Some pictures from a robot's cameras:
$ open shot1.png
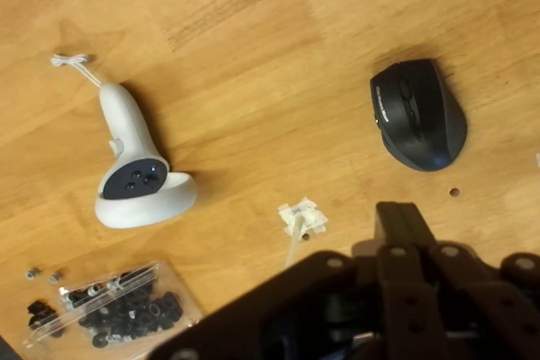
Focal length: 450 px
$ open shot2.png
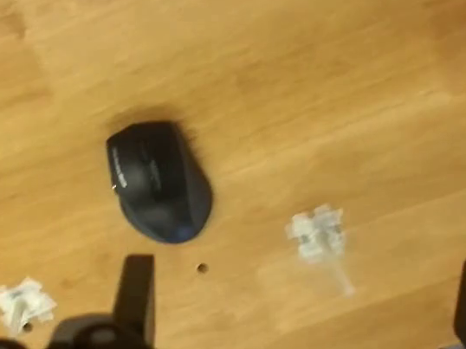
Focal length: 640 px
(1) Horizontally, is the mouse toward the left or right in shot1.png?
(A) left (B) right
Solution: (B) right
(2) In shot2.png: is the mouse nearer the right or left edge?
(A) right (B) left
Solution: (B) left
